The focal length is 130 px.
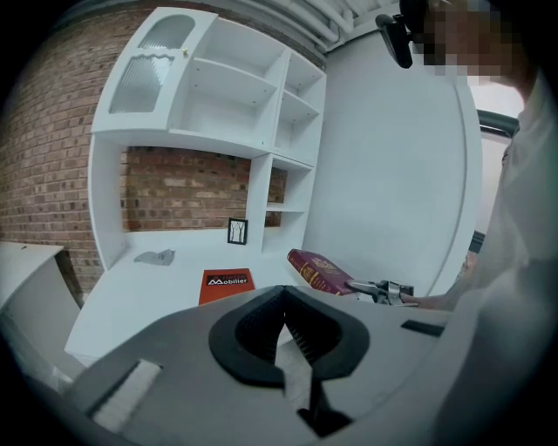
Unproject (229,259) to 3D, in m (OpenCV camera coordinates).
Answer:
(-0.244, 0.176, 0.591)

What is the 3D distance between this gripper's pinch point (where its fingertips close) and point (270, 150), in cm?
54.6

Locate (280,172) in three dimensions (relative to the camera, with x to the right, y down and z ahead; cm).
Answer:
(-0.5, -35.5, 89.1)

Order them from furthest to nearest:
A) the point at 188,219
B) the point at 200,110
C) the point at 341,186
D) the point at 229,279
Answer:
the point at 341,186 > the point at 188,219 > the point at 200,110 > the point at 229,279

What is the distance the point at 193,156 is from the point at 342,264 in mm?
1158

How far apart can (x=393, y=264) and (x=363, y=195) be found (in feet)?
1.545

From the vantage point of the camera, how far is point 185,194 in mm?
617

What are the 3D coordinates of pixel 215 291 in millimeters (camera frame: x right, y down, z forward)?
(-168, 179, 297)

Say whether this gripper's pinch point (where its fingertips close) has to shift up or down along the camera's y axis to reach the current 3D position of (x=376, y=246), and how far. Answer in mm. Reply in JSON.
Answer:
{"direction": "down", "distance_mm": 95}

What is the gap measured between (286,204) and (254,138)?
0.449 m

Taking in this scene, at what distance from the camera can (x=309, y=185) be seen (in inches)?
27.55

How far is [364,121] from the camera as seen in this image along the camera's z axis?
0.695m

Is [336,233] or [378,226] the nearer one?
[378,226]

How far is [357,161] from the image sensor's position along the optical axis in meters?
0.790

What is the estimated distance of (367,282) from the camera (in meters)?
0.281

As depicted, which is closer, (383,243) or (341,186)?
(383,243)

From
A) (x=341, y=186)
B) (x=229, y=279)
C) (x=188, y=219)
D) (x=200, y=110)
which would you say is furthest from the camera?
(x=341, y=186)

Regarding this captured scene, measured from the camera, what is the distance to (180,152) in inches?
21.12

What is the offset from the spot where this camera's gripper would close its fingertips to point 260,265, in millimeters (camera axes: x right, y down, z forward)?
(-104, 146, 479)

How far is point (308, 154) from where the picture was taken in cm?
68.6

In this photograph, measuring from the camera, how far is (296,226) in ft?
2.695

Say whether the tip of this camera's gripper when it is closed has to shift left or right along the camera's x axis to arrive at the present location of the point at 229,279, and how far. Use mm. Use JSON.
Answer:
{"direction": "left", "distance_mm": 170}

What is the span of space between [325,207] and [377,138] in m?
0.623

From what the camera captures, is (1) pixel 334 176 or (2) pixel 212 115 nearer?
(2) pixel 212 115

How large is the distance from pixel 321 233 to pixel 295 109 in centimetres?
88.3

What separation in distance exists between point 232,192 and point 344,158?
83.8 centimetres

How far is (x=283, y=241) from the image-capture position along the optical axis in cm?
91.0
